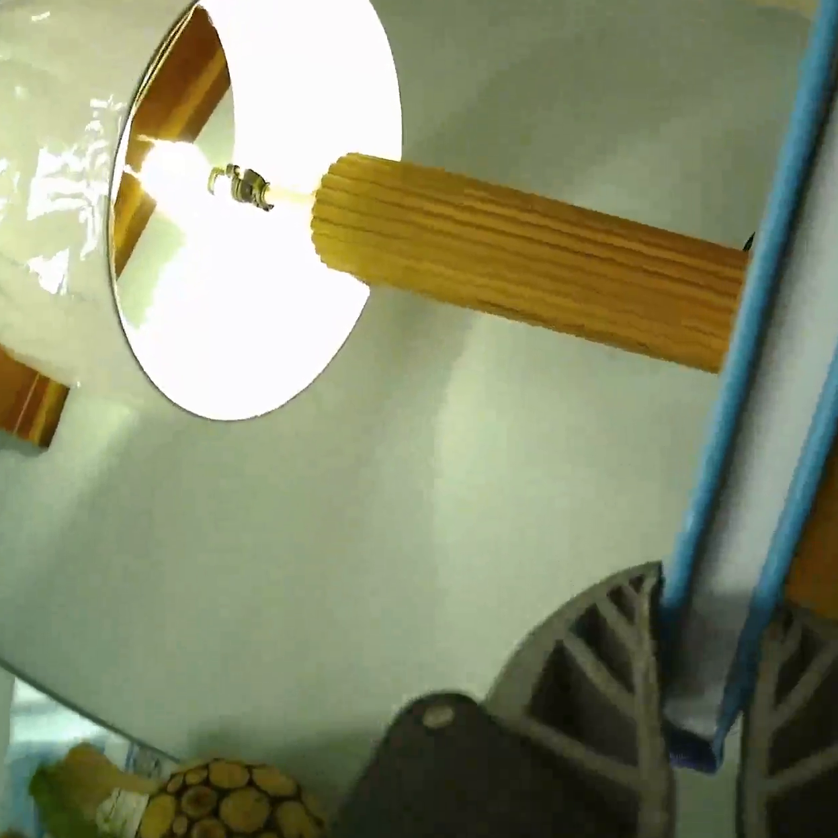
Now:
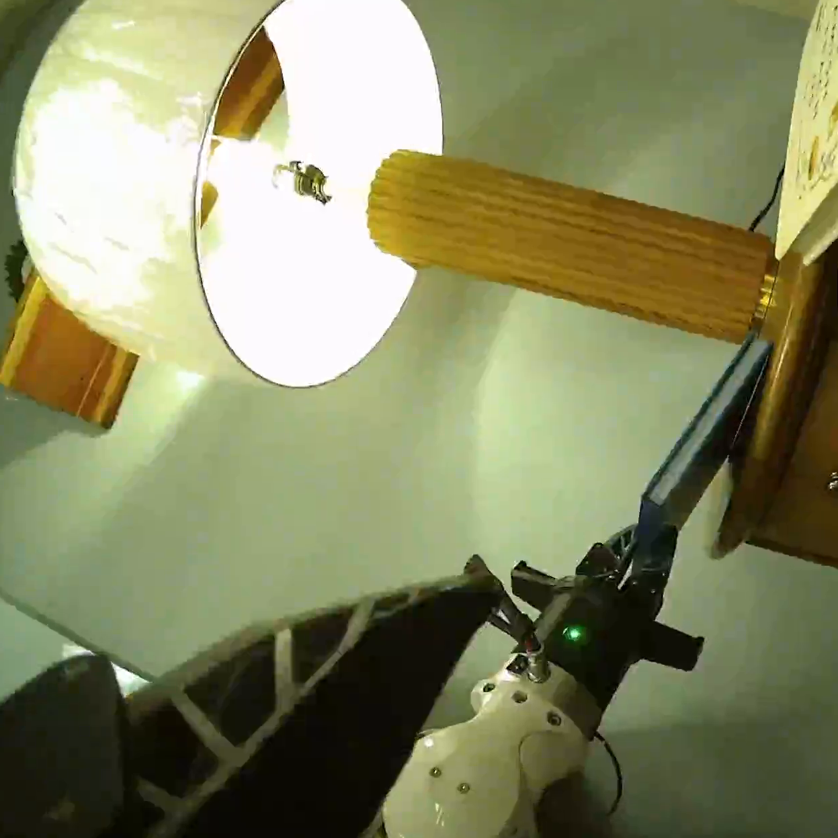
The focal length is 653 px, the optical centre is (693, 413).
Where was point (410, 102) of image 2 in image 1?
[367, 97]
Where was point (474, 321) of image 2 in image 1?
[432, 344]
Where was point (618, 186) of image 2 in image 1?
[595, 197]
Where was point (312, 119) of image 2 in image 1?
[260, 118]
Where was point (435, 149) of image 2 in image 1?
[392, 153]
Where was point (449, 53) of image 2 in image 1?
[409, 43]
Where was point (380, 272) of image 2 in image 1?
[329, 289]
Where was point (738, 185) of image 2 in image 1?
[723, 197]
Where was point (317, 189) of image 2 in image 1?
[258, 197]
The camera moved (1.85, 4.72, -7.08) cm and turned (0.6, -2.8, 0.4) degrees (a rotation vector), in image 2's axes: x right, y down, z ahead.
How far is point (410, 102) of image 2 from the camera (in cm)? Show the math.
Same point in image 1: (367, 97)
Lens distortion: too large to triangulate
Depth ≈ 82.0 cm
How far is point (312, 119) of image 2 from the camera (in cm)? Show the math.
Same point in image 1: (260, 118)
Lens distortion: too large to triangulate
Depth ≈ 86.0 cm
